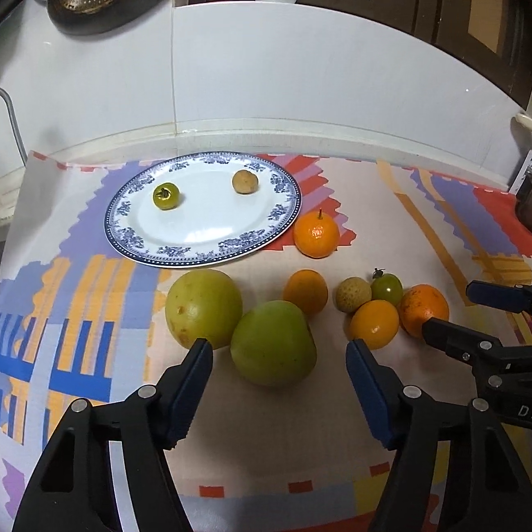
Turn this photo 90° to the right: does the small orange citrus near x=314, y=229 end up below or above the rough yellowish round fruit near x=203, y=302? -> Below.
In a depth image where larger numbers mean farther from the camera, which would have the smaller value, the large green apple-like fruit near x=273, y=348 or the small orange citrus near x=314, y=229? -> The large green apple-like fruit.
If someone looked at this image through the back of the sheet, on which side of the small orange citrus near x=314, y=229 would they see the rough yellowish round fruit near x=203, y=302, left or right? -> Right.
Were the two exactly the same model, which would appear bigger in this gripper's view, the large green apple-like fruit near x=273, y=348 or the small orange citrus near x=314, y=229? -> The large green apple-like fruit.
